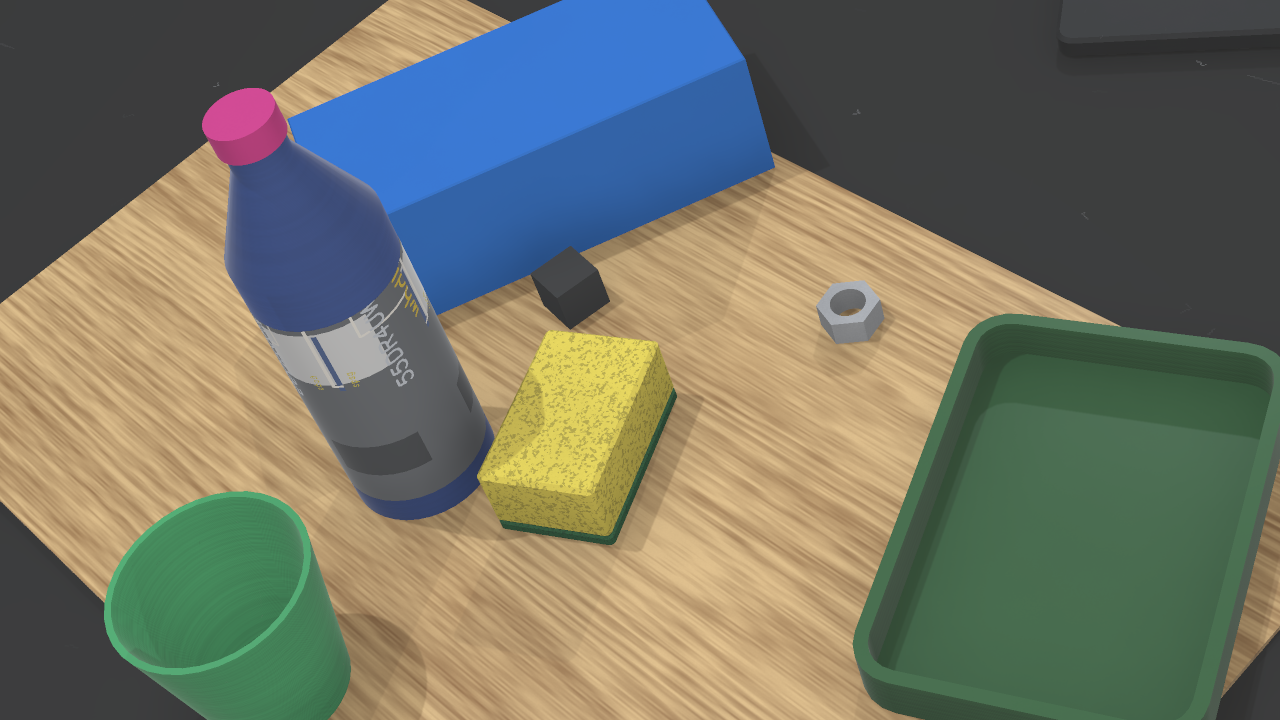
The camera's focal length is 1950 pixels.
the block near (570,287) → point (439,89) length: 128 millimeters
sensor-to-tray near (1076,528) distance: 793 millimeters
larger camera distance the block near (570,287) or the bottle near (346,315): The block
closer: the sponge near (578,436) or point (443,40): The sponge near (578,436)
closest between point (930,536) and point (439,89): Point (930,536)
depth to point (309,95): 1119 millimeters
d(the sponge near (578,436), the tray near (1076,528)): 214 millimeters
